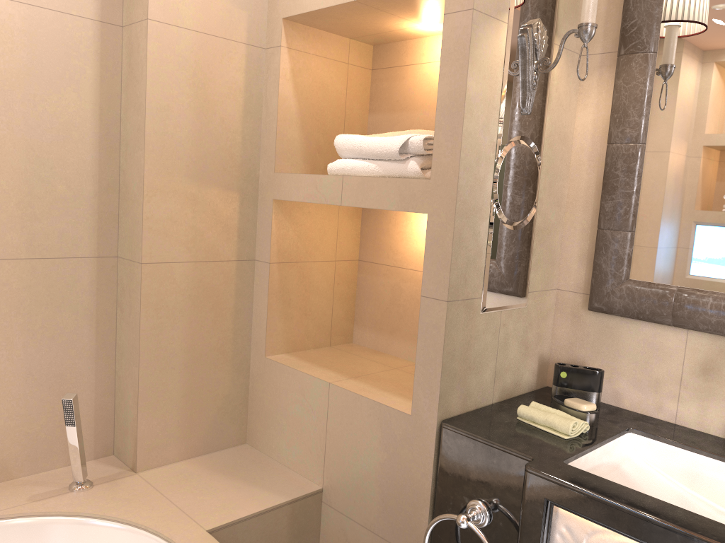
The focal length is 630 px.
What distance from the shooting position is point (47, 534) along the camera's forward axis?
5.04ft

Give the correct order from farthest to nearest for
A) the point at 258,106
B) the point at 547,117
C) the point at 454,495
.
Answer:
the point at 258,106 > the point at 547,117 > the point at 454,495

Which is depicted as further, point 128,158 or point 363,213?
point 363,213

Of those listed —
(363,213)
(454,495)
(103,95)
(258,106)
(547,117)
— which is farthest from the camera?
(363,213)

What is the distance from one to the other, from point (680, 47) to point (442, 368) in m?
0.95

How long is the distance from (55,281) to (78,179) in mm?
283

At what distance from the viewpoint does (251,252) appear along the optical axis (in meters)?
1.95

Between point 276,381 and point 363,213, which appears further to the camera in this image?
point 363,213

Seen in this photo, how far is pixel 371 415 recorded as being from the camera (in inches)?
63.7

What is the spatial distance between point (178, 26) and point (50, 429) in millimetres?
1160

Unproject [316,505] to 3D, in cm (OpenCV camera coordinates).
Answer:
(-13, 66, 176)

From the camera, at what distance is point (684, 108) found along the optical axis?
1.50 m

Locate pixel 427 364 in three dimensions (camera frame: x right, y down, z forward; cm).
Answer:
(15, 22, 147)

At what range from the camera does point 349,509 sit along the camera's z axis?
1692 mm

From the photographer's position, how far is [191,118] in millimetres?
1747

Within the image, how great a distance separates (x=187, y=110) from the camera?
1.74m

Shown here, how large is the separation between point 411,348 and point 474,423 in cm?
57

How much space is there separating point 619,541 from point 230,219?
51.5 inches

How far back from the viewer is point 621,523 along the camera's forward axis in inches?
43.7

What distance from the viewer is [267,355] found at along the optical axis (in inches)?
76.9

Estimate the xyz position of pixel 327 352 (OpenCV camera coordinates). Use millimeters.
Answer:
(-115, 265, 2052)

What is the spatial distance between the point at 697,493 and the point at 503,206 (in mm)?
772

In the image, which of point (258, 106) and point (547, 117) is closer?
point (547, 117)
